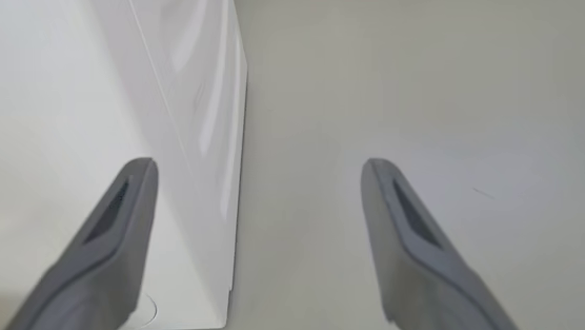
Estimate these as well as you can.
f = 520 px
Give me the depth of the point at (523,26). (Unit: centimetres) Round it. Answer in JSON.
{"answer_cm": 77}
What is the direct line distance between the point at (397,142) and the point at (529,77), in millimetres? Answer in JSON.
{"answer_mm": 210}
